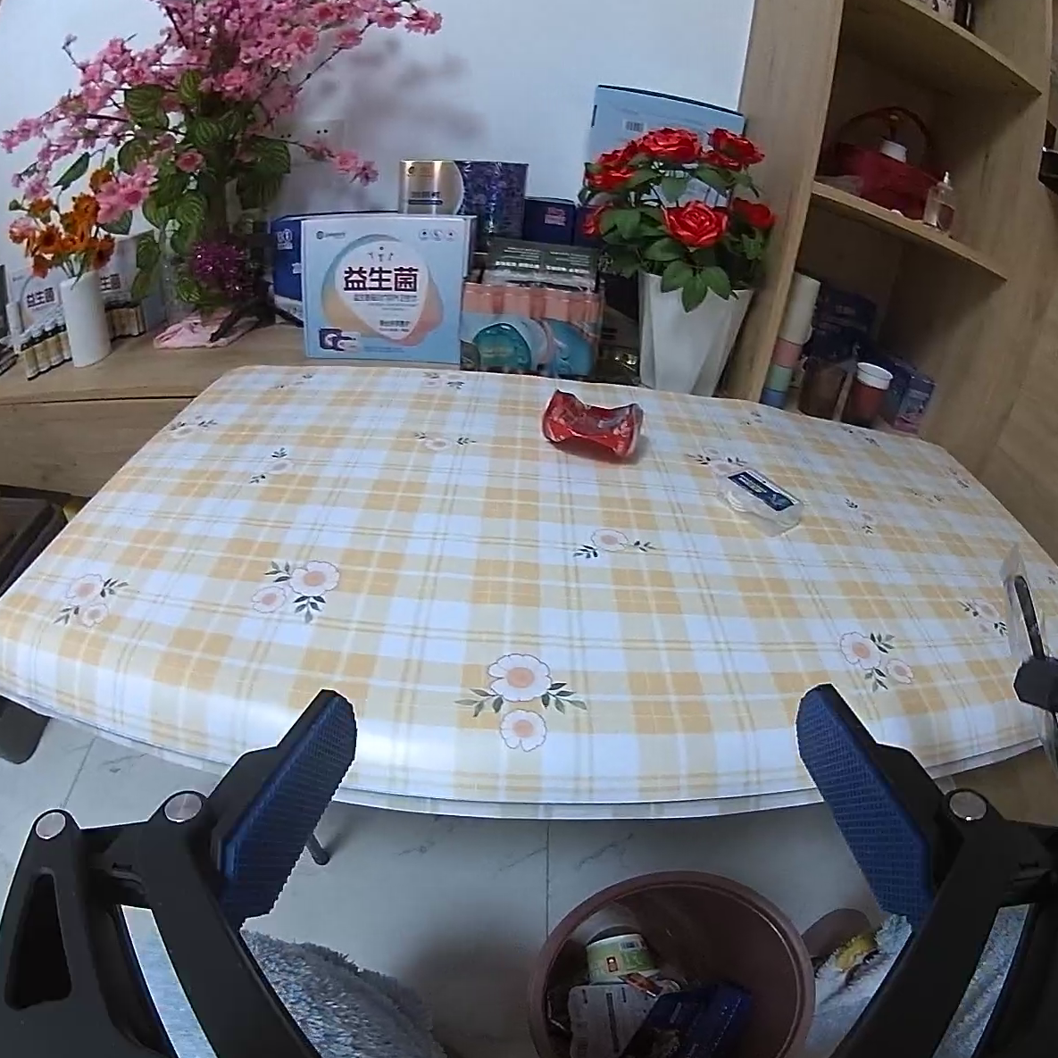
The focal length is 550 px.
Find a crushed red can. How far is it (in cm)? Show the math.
Pixel: (612, 429)
Opposite edges: (544, 413), (639, 433)
Span in the image = √((639 - 544)² + (433 - 413)²) = 97 px
True span ≈ 9.8 cm
Depth = focal length · true span / span in the image = 550 · 9.8 / 97 = 55.6 cm
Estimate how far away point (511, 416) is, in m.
0.631
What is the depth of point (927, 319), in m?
0.864
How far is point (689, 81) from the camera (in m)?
0.768
